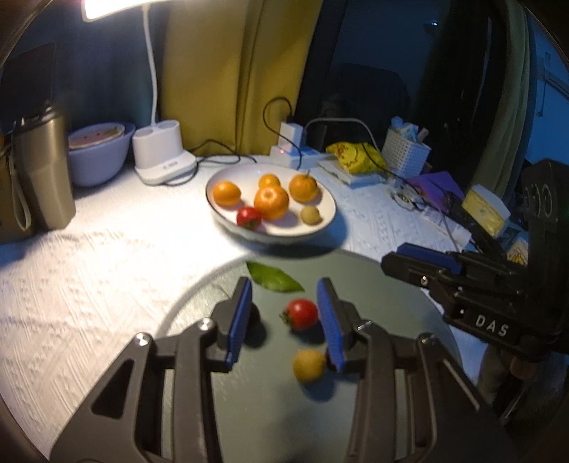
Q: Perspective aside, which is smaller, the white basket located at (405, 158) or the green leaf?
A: The green leaf.
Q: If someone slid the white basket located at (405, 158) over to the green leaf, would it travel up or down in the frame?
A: Down.
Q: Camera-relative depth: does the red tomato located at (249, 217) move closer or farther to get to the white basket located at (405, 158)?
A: Farther.
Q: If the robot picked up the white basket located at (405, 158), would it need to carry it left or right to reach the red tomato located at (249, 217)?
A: Left.
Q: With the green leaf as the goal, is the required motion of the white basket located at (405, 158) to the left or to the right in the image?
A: Left.
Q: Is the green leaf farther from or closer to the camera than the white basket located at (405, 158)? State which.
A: Closer.
